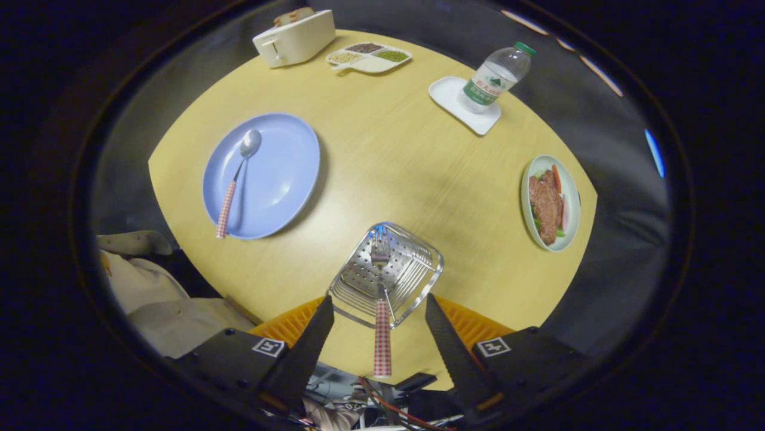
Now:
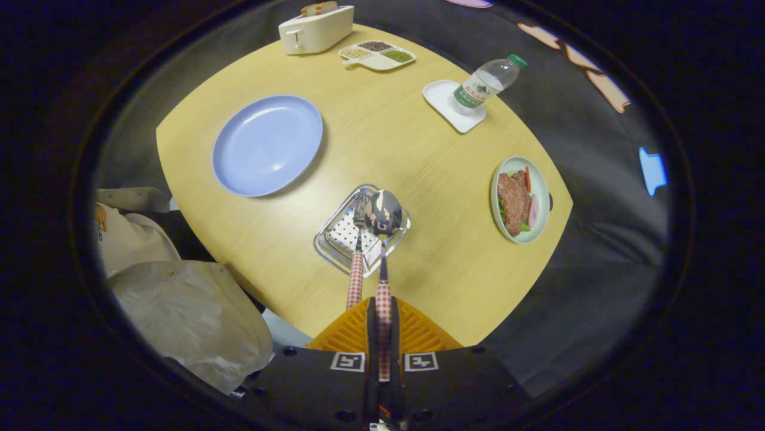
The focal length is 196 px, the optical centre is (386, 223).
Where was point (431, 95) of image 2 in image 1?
[439, 95]
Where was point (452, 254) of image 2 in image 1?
[487, 275]
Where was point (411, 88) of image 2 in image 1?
[414, 89]
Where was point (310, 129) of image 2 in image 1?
[306, 150]
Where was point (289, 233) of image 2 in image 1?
[302, 273]
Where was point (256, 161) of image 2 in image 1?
[251, 194]
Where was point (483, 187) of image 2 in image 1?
[512, 195]
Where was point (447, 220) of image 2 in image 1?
[479, 240]
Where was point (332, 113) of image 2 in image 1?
[329, 128]
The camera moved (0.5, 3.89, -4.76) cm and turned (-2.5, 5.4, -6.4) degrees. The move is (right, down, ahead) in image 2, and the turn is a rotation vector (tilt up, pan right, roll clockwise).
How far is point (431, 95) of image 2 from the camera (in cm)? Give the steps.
Match in image 1: (439, 95)
Lens distortion: too large to triangulate
Depth by eye ≈ 32.7 cm
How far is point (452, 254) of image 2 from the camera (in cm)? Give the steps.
Match in image 1: (487, 275)
Lens distortion: too large to triangulate
Depth by eye ≈ 35.7 cm
